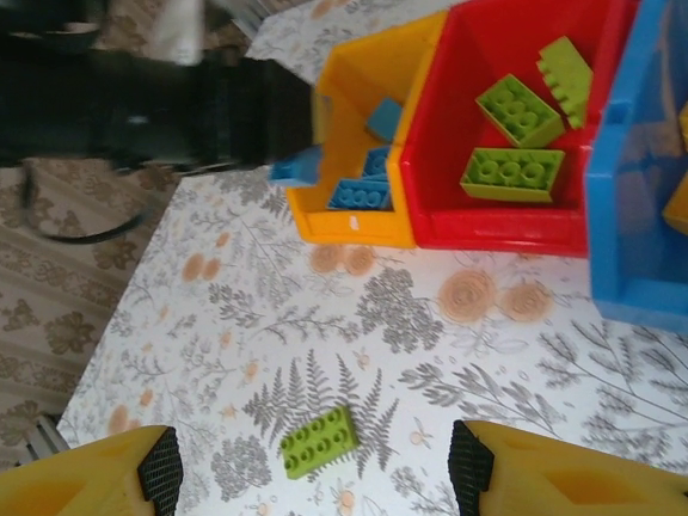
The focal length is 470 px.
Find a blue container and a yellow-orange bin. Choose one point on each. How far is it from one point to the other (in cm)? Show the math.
Blue container: at (638, 163), depth ≈ 21.2 cm
Yellow-orange bin: at (370, 69), depth ≈ 42.8 cm
Difference in the image plane ≈ 16.4 cm
Depth difference = 42.8 - 21.2 = 21.6 cm
Distance = √(difference in the image plane² + depth difference²) = √(16.4² + 21.6²) = 27.1 cm
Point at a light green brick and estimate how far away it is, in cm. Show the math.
Position in the image: (509, 174)
Opposite edges: (465, 173), (556, 177)
Apparent span = √((556 - 465)² + (177 - 173)²) = 91 px
Real span ≈ 6.3 cm
Distance from the camera = focal length · real span / apparent span = 470 · 6.3 / 91 = 32.5 cm
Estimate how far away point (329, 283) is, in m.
0.42
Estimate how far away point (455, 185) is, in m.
0.35
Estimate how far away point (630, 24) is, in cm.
26.0
